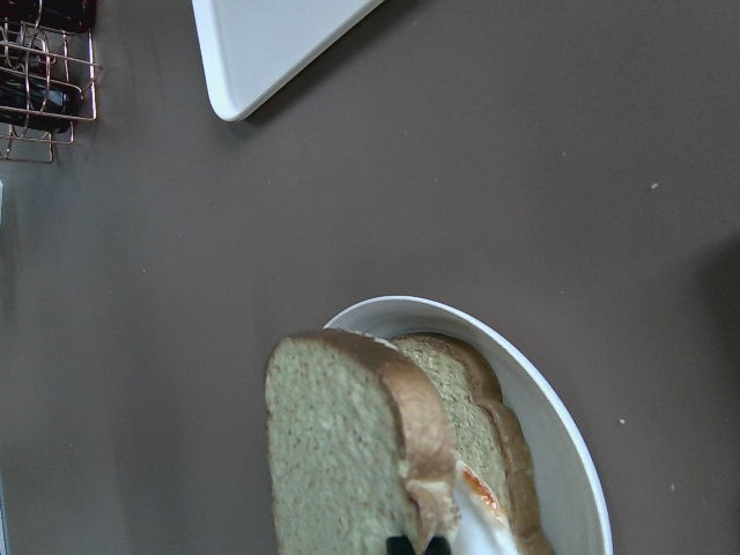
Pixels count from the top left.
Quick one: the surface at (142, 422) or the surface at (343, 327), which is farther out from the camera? surface at (142, 422)
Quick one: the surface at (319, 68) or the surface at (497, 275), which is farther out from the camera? surface at (319, 68)
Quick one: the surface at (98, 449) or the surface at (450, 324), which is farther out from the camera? surface at (98, 449)
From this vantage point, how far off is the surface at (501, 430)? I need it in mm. 237
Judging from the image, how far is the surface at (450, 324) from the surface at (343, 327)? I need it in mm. 70
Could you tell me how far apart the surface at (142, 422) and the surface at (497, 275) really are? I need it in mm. 461
